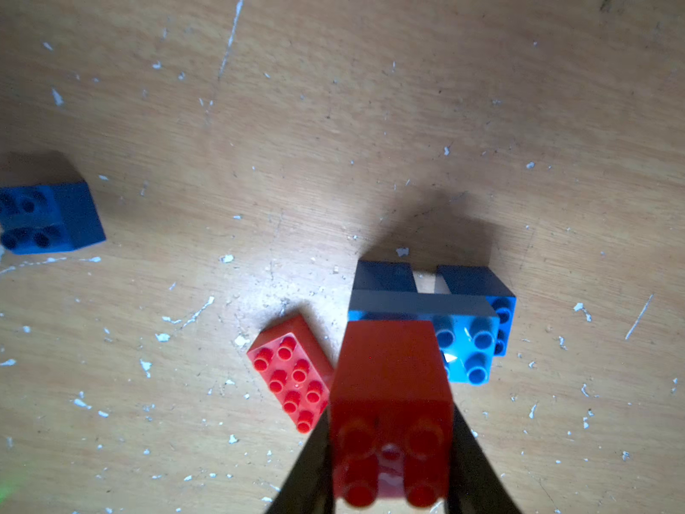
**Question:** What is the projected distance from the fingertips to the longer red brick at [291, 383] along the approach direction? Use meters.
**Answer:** About 0.059 m along the axis.

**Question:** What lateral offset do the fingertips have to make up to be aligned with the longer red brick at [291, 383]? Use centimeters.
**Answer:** From here, 5.4 cm left.

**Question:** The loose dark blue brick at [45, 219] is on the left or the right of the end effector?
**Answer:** Left, judging by the image.

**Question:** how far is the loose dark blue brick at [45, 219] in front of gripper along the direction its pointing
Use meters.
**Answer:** It's 0.070 m.

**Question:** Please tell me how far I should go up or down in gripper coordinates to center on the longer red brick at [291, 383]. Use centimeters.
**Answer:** Move 5.3 cm down.

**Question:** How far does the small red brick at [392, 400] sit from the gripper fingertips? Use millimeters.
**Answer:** 33 mm, roughly.

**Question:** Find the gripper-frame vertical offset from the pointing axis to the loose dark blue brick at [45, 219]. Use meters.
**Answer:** Move 0.040 m up.

